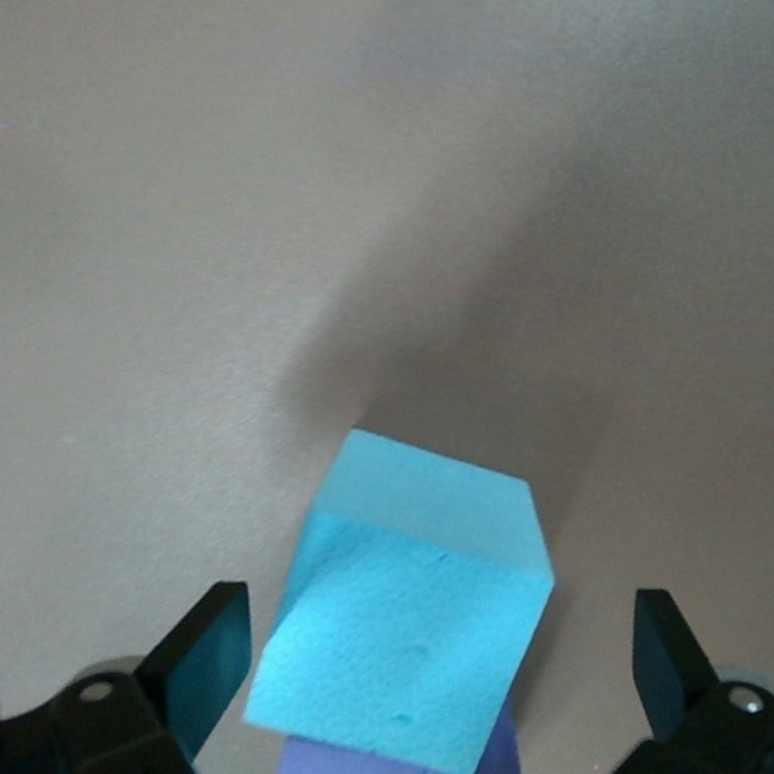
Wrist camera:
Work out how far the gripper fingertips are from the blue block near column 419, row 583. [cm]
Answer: 2.0 cm
